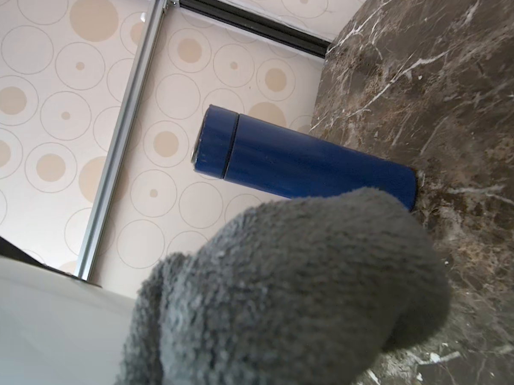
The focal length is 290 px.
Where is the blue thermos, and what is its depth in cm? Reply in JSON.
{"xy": [307, 164], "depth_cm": 27.0}
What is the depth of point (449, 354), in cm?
21.5
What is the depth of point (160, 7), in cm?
66.4
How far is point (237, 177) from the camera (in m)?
0.272
